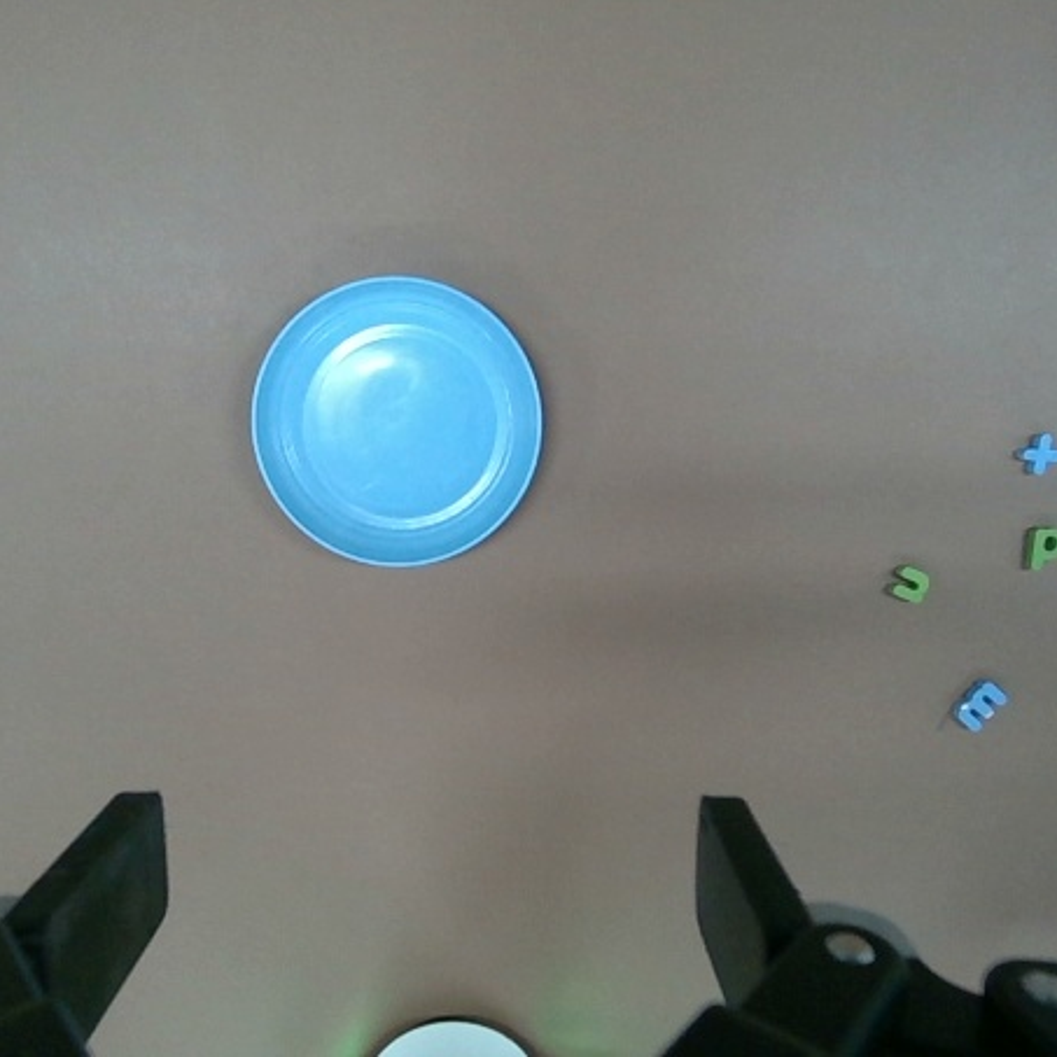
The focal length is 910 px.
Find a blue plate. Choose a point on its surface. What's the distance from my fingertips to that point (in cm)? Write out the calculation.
Where the fingertips would meet: at (431, 848), depth ≈ 16.4 cm
Blue plate: at (395, 397), depth ≈ 63.9 cm
Forward = object depth − fingertip depth = 63.9 − 16.4 = 47.5 cm
Right of the fingertips ≈ -5.5 cm
Down from the fingertips ≈ -13.9 cm
Total distance = √(forward² + right² + down²) = √(47.5² + (-5.5)² + (-13.9)²) = 49.8 cm
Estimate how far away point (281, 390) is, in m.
0.627
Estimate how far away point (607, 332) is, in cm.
64.1
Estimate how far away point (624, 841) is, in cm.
70.5
